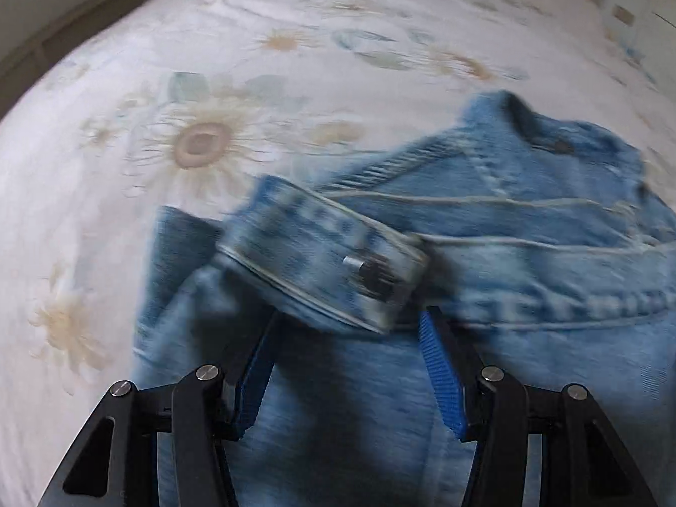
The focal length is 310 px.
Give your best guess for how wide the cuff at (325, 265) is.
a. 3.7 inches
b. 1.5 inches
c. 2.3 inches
b
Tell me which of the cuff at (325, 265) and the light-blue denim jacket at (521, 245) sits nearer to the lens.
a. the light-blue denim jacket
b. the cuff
b
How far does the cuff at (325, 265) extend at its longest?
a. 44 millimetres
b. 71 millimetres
b
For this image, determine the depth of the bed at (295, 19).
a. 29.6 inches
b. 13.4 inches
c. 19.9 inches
b
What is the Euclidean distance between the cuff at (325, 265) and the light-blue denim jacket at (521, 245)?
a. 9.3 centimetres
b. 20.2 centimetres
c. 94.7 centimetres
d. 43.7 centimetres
a
